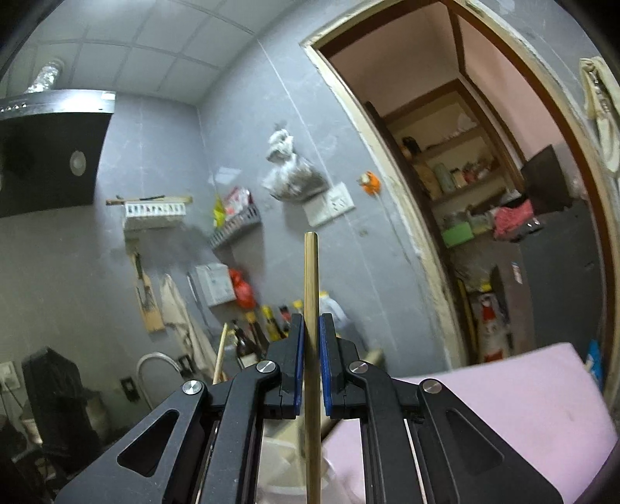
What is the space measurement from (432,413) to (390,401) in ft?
0.046

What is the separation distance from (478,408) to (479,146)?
1962 millimetres

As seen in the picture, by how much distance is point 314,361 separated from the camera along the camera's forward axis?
0.103 meters

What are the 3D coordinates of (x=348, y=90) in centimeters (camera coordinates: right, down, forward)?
(14.4, -59.6, 68.2)

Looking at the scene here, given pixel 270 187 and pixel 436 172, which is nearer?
pixel 270 187

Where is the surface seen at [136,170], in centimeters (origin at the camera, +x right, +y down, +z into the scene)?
(-74.7, -38.8, 79.2)

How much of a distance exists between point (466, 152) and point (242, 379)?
211.2 centimetres

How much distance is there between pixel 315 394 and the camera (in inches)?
3.99

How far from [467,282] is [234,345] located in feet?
5.648

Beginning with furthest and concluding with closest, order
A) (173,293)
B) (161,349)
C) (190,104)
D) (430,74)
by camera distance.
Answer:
(430,74)
(190,104)
(173,293)
(161,349)

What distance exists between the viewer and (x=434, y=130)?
1573mm

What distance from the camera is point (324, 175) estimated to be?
757 millimetres

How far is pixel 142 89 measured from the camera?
83.2 cm

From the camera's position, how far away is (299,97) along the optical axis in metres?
0.766

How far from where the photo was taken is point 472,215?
1467mm

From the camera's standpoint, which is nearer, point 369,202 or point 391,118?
point 369,202

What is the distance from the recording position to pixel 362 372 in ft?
0.245

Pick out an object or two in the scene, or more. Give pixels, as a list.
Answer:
- pink table (523,392)
